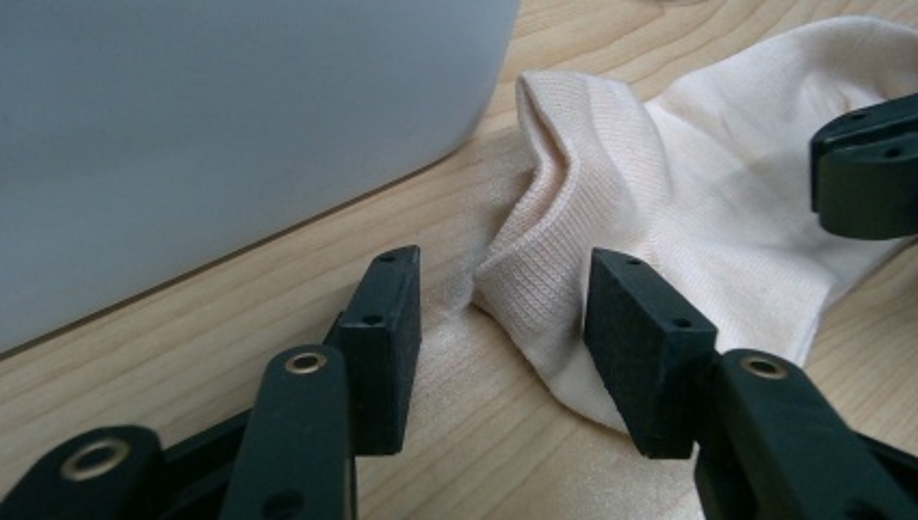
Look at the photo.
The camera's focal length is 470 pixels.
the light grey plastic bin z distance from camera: 7.4cm
